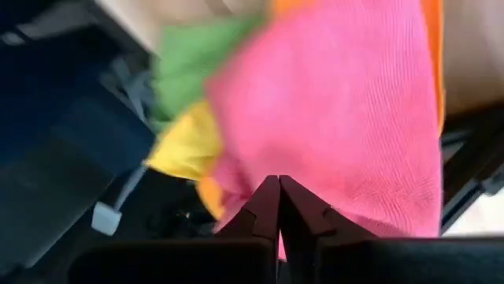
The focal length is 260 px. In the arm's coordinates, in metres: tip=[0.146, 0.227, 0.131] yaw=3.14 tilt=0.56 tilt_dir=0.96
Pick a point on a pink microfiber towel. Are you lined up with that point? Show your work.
Pink microfiber towel: pixel (323, 98)
Where the gripper would land: (312, 99)
Gap right in the image ≈ 0.006 m
Gap up in the image ≈ 0.000 m
Image right, in the arm's axes = (cos(yaw), sin(yaw)) = (cos(3.14), sin(3.14)) = (-1.000, 0.002)
Image up, in the arm's axes = (-sin(yaw), cos(yaw)) = (-0.002, -1.000)
Move = gap right × image right + gap up × image up = 0.006 × (-1.000, 0.002) + 0.000 × (-0.002, -1.000) = (-0.006, 0.000) m
New position = tip + move = (0.146, 0.227) + (-0.006, 0.000) = (0.140, 0.227) m
Distance to move = √((-0.006)² + 0.000²) = 0.006 m
Lined up (within 0.02 m)? 0.006 < 0.02, so yes
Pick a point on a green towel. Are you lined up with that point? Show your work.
Green towel: pixel (198, 46)
Where the gripper would land: (312, 99)
Gap right in the image ≈ -0.105 m
Gap up in the image ≈ -0.008 m (measured parallel to the ground, though from here the point appears above the landing spot)
Image right, in the arm's axes = (cos(yaw), sin(yaw)) = (cos(3.14), sin(3.14)) = (-1.000, 0.002)
Image up, in the arm's axes = (-sin(yaw), cos(yaw)) = (-0.002, -1.000)
Move = gap right × image right + gap up × image up = -0.105 × (-1.000, 0.002) + (-0.008) × (-0.002, -1.000) = (0.105, 0.008) m
New position = tip + move = (0.146, 0.227) + (0.105, 0.008) = (0.251, 0.235) m
Distance to move = √(0.105² + 0.008²) = 0.105 m
Lined up (within 0.02 m)? 0.105 ≥ 0.02, so no
